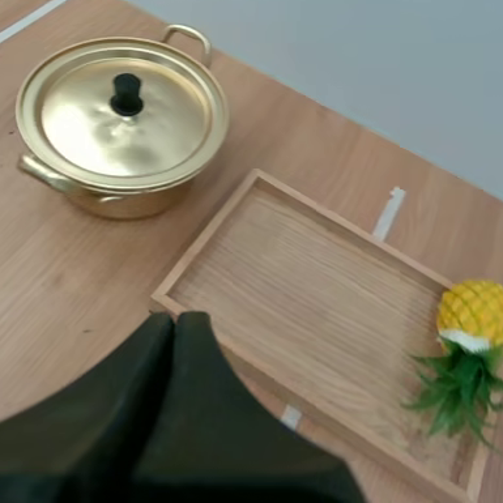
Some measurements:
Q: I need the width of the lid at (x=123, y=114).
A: 7 in
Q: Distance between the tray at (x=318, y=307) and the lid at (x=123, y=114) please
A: 9 in
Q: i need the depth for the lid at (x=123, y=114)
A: 16 in
